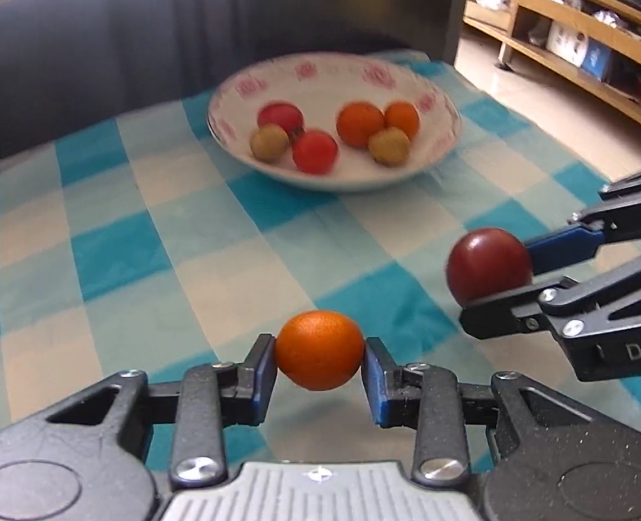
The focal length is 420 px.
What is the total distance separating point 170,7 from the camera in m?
0.256

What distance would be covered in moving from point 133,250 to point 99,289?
32mm

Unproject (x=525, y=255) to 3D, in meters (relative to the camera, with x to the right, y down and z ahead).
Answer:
(0.086, -0.002, 0.160)

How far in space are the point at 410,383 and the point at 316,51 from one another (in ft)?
1.121

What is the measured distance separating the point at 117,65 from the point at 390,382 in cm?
30.1

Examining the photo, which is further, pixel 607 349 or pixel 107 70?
pixel 107 70

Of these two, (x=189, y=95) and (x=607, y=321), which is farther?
(x=189, y=95)

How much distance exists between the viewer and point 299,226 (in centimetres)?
24.0

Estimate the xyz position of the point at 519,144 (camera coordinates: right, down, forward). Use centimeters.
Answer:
(16.7, -9.6, 30.9)

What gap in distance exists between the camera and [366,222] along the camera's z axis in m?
0.243

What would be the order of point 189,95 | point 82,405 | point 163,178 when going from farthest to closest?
point 189,95 > point 163,178 > point 82,405

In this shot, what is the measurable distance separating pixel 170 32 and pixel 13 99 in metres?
0.136

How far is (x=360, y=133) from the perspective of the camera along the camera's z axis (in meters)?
0.267

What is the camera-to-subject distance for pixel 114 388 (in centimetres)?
8.4

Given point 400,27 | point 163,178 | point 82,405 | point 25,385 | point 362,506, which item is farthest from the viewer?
point 400,27

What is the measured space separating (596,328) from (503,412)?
48 mm

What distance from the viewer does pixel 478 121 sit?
0.328 meters

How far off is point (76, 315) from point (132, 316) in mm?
33

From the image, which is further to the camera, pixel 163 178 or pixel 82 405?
pixel 163 178

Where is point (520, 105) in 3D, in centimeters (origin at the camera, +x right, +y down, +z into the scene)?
(55.5, -42.6, 100.0)

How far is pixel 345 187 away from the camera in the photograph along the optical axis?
229mm

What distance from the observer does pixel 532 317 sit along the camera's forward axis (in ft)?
0.442

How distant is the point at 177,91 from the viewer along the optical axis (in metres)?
0.312
